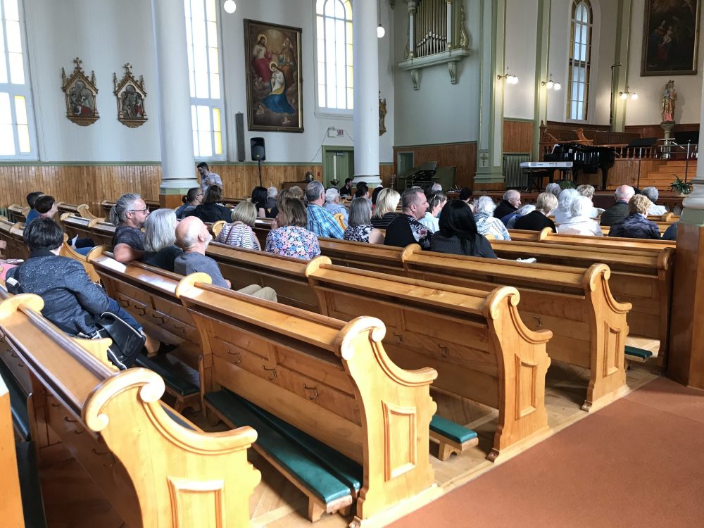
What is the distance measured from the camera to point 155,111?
44.0 feet

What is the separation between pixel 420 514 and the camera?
2135 mm

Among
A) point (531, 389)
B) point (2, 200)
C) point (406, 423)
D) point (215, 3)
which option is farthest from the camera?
point (215, 3)

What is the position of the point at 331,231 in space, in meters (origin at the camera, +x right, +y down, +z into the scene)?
(-0.21, -0.33, 5.61)

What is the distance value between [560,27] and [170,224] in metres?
15.9

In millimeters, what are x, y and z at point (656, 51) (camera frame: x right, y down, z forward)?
(9750, -6819, 17812)

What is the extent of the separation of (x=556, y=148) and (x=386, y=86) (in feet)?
18.7

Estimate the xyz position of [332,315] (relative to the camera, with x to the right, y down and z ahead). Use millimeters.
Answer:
(-115, 308, 3314)

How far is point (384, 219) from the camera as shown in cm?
529

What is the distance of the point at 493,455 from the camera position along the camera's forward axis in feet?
8.20

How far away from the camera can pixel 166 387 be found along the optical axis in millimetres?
2924

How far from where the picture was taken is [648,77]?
1808 centimetres

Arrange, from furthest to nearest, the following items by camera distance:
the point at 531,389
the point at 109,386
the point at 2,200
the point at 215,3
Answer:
the point at 215,3
the point at 2,200
the point at 531,389
the point at 109,386

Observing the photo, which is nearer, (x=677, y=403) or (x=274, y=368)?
(x=274, y=368)

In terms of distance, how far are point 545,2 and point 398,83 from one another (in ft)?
15.1

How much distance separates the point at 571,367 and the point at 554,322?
60 cm

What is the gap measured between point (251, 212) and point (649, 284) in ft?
10.2

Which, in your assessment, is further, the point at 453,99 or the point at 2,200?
the point at 453,99

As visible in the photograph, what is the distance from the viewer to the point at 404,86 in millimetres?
16984

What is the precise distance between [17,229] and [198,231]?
151 inches

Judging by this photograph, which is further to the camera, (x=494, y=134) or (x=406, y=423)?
(x=494, y=134)

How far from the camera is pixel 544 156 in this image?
49.9 ft

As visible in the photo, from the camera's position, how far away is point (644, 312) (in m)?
3.58
